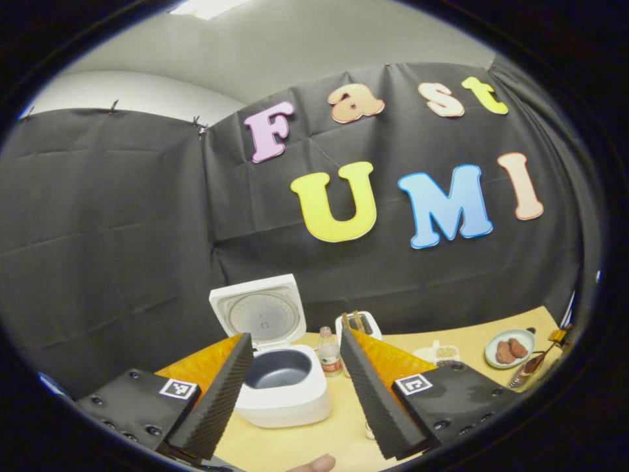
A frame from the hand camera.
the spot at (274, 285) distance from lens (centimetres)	54.9
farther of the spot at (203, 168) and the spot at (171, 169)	spot at (203, 168)
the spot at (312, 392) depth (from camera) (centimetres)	34.5
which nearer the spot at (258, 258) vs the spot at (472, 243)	spot at (472, 243)
